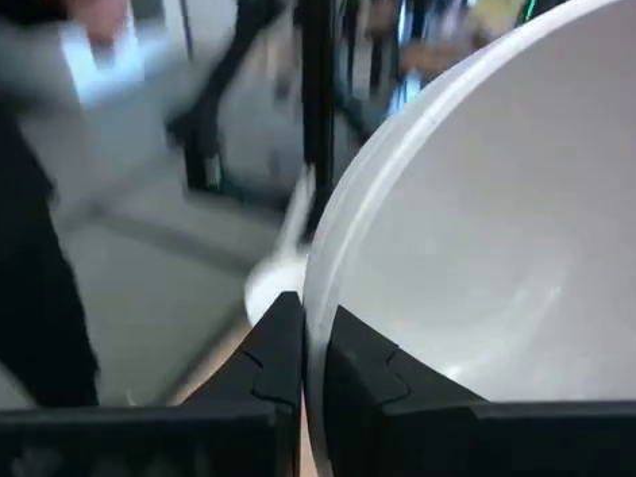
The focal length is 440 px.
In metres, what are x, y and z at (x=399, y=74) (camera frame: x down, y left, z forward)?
(-0.606, -0.295, 1.656)

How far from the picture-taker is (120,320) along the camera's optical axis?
1.605m

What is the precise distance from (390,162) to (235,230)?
6.655 ft

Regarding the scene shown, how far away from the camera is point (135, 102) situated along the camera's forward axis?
3.414 m

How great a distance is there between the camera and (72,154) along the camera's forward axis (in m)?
2.709

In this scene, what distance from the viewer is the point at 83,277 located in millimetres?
1789

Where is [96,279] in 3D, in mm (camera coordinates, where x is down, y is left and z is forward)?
(174, 951, 1789)

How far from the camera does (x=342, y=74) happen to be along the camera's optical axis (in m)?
0.563

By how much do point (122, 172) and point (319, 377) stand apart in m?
2.740

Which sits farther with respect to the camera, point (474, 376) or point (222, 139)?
point (222, 139)

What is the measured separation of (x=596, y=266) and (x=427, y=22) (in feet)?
5.883

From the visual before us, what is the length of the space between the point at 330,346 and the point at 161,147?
2961 millimetres

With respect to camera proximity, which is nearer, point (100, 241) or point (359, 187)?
point (359, 187)

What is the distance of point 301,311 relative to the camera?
9.3 cm

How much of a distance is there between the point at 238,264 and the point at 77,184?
1.256 m

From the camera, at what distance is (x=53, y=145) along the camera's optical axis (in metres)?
2.810

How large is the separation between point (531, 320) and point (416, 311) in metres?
0.041

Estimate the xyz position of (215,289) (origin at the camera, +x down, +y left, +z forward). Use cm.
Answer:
(20.7, 41.9, 174.4)

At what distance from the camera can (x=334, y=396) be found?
0.267ft

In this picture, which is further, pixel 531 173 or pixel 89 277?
pixel 89 277

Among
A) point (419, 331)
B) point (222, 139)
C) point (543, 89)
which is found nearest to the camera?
point (543, 89)

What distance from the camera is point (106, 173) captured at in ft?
8.227

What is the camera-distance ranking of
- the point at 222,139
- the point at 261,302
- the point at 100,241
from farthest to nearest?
the point at 100,241, the point at 222,139, the point at 261,302
